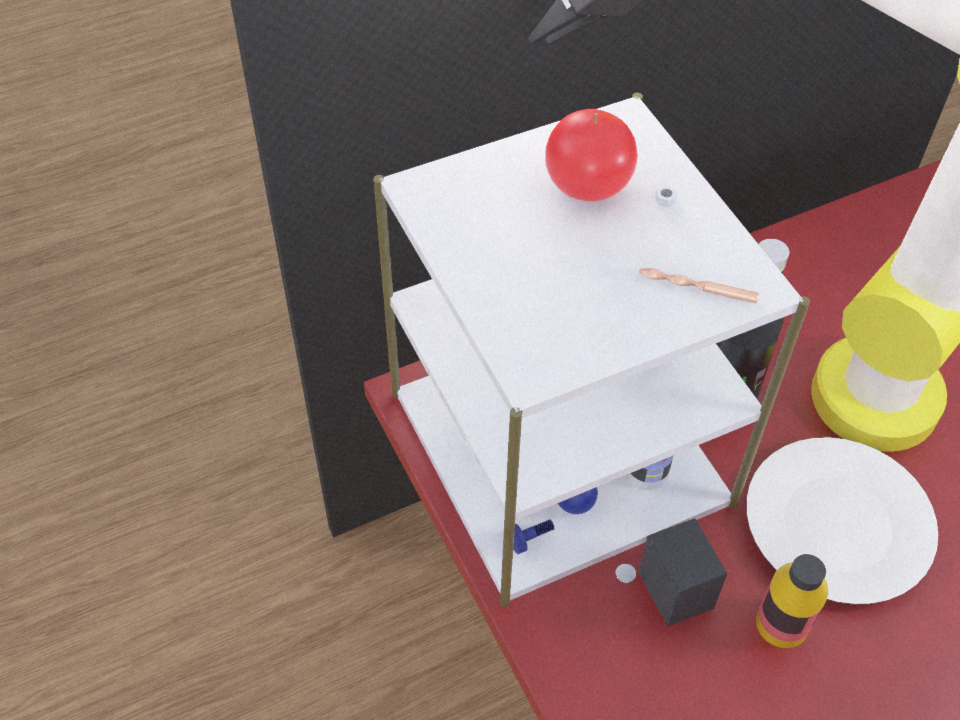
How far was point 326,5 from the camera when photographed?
1.231 metres

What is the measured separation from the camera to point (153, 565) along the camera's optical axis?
2.015 metres

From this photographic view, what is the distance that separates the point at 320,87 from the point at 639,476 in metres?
0.538

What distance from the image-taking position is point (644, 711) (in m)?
1.108

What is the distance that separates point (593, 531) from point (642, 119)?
40.6cm

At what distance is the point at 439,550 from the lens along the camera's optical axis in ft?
6.681

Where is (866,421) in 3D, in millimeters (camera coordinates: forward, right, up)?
(1261, 404, -64)

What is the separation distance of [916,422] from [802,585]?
0.954ft

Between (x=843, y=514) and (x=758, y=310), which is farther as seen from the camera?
(x=843, y=514)

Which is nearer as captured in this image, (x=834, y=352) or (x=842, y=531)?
(x=842, y=531)

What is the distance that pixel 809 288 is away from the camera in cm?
141.5

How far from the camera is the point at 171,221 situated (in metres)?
2.483

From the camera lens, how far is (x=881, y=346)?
3.860ft

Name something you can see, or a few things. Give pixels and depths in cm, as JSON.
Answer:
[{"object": "bottle", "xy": [793, 601], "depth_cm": 108.2}, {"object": "nut", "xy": [668, 193], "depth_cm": 104.4}]

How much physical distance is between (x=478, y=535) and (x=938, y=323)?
482 millimetres

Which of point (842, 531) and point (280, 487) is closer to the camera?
point (842, 531)

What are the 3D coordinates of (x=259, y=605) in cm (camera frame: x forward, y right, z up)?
(197.3, -36.0, -40.1)

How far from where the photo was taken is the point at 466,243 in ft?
3.318
